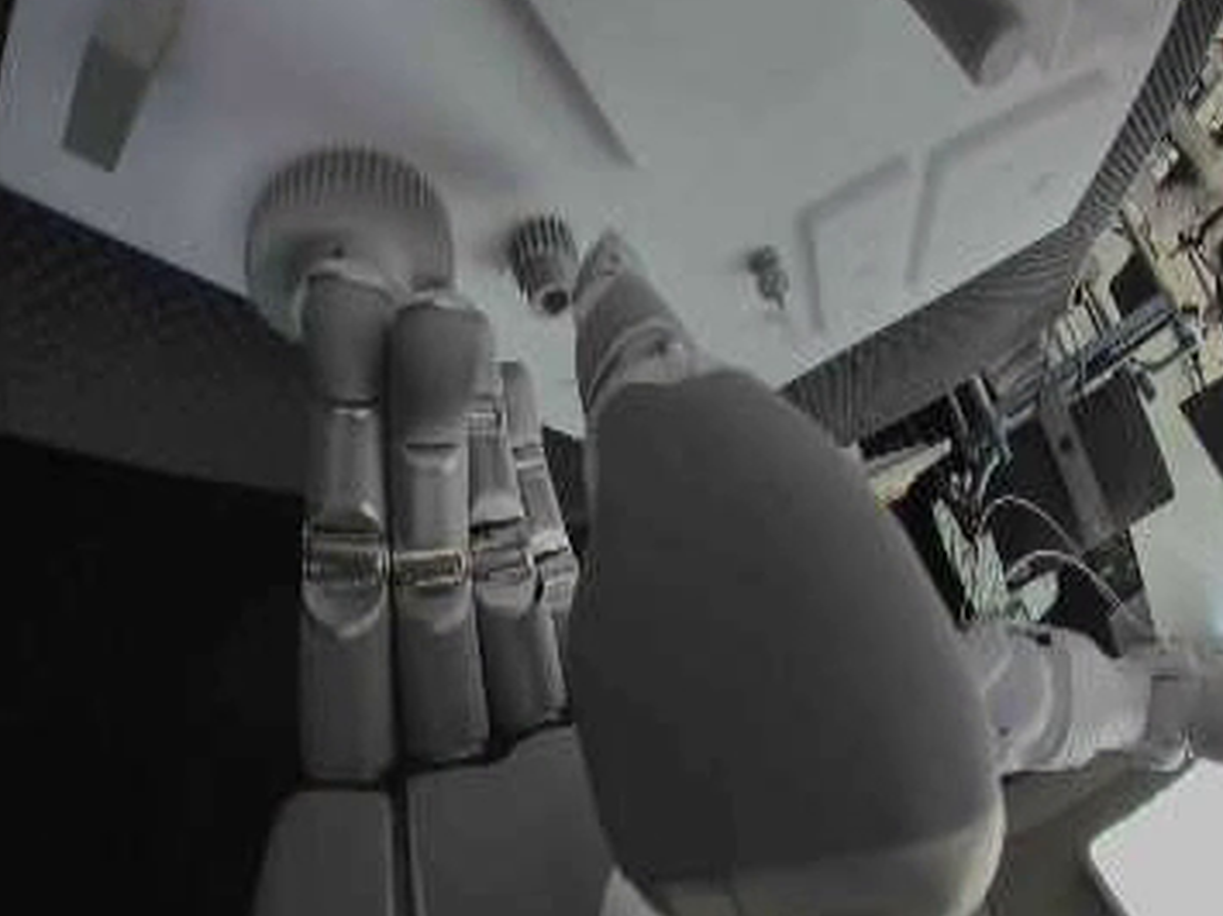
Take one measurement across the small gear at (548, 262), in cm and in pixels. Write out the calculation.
True span ≈ 2.1 cm
Edges: (515, 280), (576, 249)
Span in pixels = sqrt((576 - 515)^2 + (280 - 249)^2) = 68 px
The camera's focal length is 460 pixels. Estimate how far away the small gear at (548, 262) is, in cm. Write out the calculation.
Distance from the camera = focal length * true span / span in pixels = 460 * 2.1 / 68 = 14.2 cm
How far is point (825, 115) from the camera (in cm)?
13.1
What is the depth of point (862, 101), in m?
0.13
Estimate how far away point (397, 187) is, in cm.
10.3
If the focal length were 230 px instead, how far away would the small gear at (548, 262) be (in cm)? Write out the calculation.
Distance from the camera = focal length * true span / span in pixels = 230 * 2.1 / 68 = 7.1 cm
